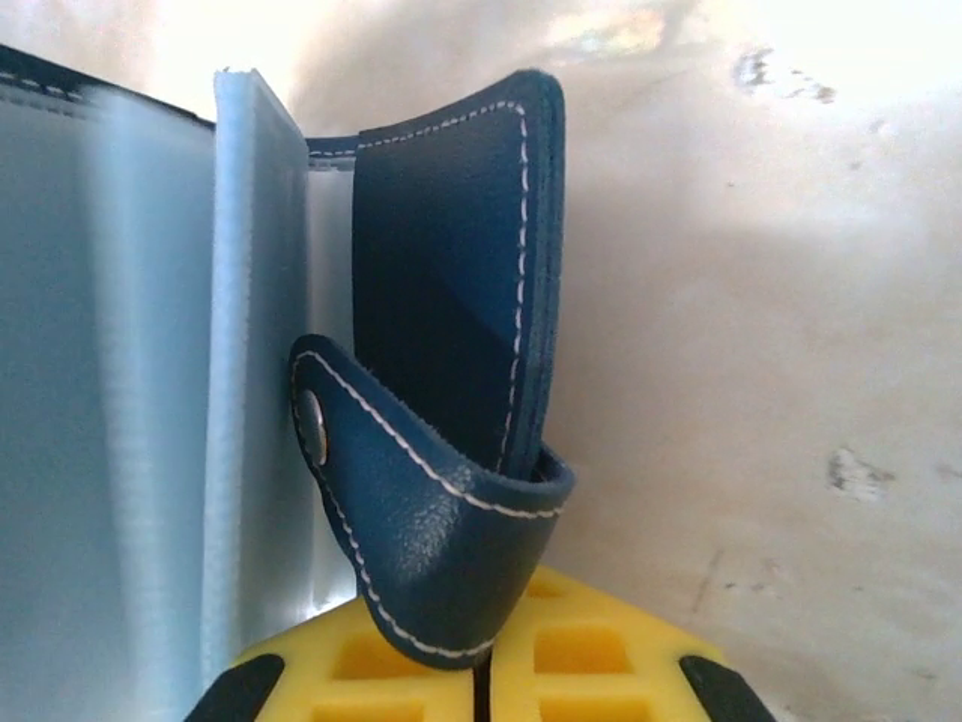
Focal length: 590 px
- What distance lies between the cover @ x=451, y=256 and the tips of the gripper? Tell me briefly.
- That's about 5.3 centimeters.
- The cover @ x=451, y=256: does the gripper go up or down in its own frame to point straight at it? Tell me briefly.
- Move the gripper up.
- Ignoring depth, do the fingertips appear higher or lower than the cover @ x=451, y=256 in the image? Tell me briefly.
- In the image, the fingertips appear lower than the cover @ x=451, y=256.
